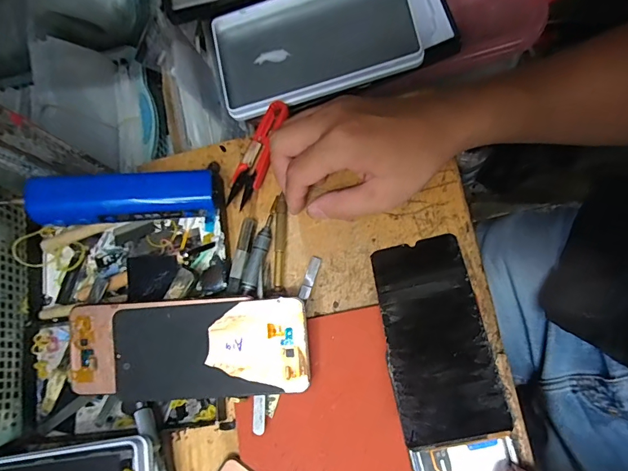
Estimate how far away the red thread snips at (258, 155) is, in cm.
34.4
